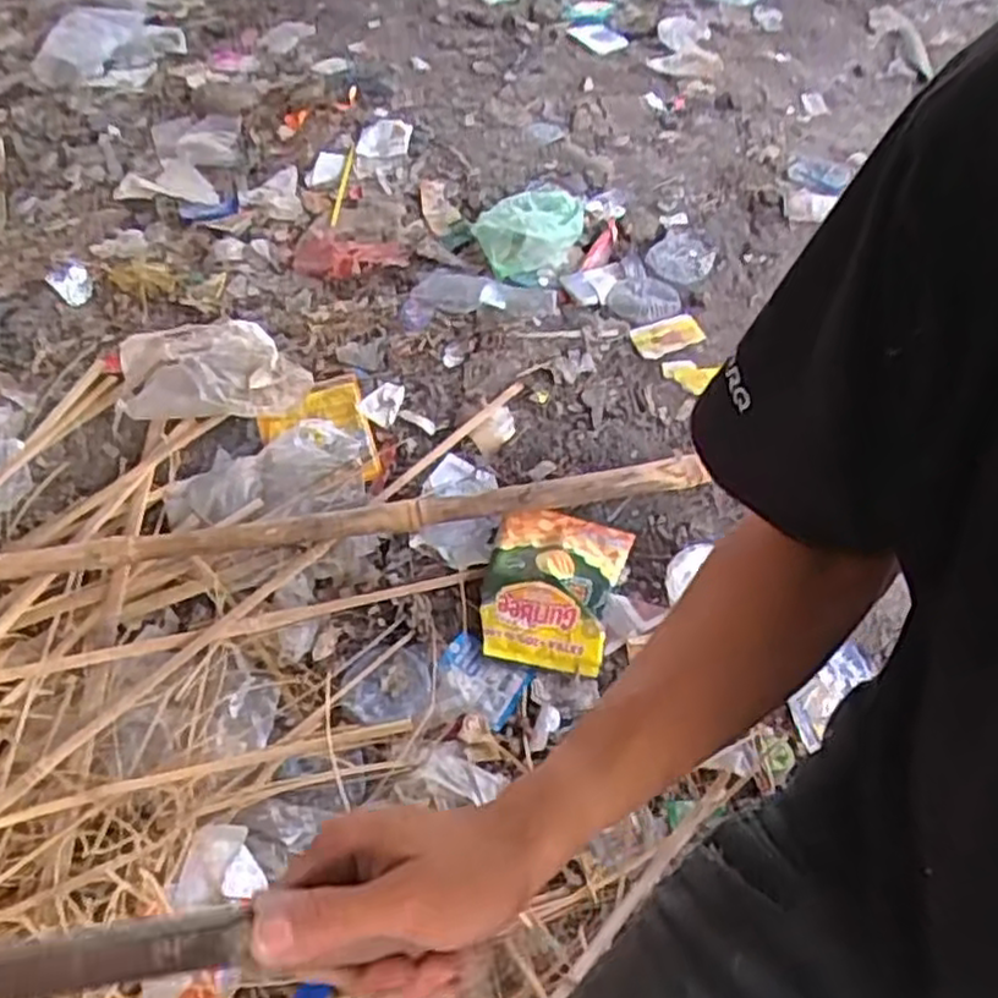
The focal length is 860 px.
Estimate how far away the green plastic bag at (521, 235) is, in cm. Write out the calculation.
Edges: (471, 231), (583, 231)
Real size ≈ 16.6 cm
Size in the image = 583 − 471 = 112 px
Depth = focal length × real size / size in the image = 860 × 16.6 / 112 = 127.5 cm
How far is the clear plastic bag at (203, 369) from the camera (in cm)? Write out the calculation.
Edges: (122, 384), (313, 378)
Real size ≈ 23.9 cm
Size in the image = √((313 − 122)² + (384 − 378)²) = 191 px
Depth = focal length × real size / size in the image = 860 × 23.9 / 191 = 107.6 cm
